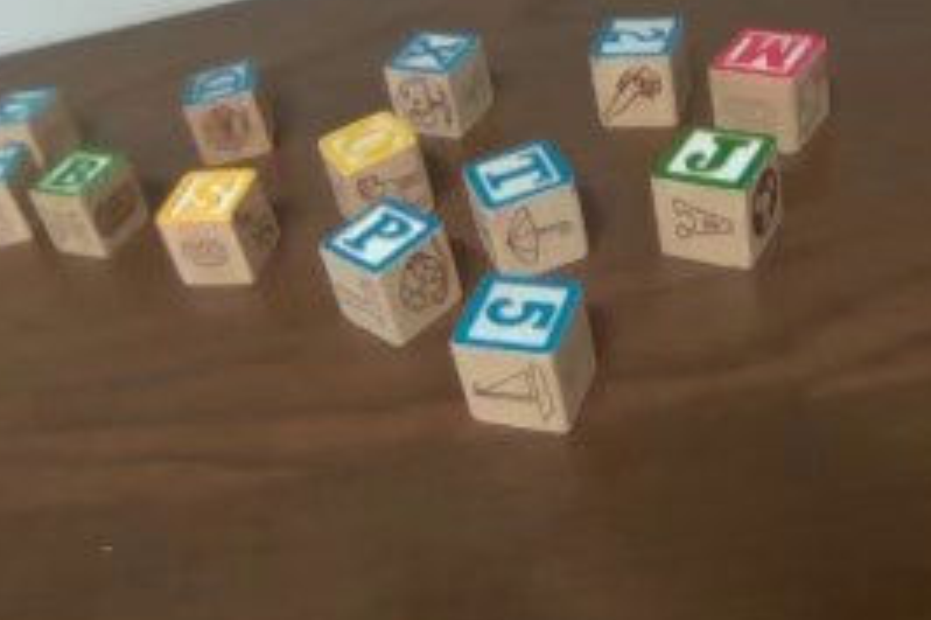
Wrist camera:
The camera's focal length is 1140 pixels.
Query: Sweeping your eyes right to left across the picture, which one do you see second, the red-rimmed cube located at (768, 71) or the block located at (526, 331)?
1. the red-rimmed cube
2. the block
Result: 2.
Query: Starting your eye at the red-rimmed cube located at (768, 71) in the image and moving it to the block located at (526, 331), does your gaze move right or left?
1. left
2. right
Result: 1.
